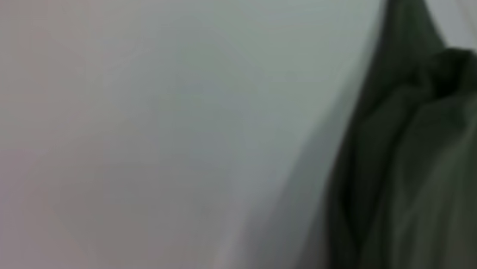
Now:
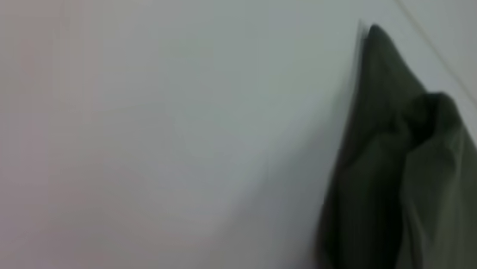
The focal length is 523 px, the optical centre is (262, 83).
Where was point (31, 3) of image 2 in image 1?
out of view
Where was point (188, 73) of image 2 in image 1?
out of view
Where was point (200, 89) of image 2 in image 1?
out of view
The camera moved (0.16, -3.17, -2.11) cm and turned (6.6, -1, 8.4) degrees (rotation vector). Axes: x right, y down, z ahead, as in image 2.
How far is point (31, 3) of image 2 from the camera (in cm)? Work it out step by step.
Match in image 1: out of view, so can't triangulate
Depth by eye ≈ 17.2 cm
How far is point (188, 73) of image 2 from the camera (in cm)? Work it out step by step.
Match in image 1: out of view, so can't triangulate
Depth by eye ≈ 21.1 cm
